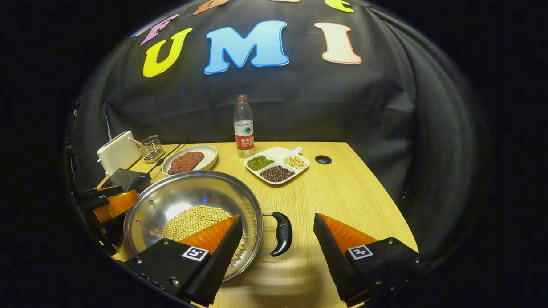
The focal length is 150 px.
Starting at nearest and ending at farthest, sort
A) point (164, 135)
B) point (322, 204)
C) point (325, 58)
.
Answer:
point (322, 204), point (325, 58), point (164, 135)

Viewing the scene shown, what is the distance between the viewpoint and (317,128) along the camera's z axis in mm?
531

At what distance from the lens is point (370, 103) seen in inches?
16.69

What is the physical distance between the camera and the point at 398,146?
16.35 inches

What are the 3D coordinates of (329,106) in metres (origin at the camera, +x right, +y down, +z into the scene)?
(0.208, -0.205, 0.481)

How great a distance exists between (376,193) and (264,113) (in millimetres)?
485

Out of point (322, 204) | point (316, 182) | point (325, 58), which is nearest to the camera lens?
point (322, 204)

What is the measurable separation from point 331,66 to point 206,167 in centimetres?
58.4

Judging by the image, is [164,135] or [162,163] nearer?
[162,163]

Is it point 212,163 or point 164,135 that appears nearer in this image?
point 212,163

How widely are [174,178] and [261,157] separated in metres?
0.265

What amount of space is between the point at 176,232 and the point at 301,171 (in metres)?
0.344

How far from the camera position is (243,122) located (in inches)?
16.47

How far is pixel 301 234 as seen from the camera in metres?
0.204

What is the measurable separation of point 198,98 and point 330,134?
23.23 inches

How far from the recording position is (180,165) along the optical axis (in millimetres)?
390

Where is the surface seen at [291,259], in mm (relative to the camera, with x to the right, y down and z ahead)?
(26, 181, 159)

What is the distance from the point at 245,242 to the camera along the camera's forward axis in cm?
17.2

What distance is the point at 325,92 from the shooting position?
1.505 feet

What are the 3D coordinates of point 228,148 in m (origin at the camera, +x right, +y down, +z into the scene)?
(-0.183, -0.027, 0.549)

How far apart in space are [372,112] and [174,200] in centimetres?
70.0

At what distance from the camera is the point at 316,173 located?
1.207 feet

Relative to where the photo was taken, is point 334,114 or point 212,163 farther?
point 334,114
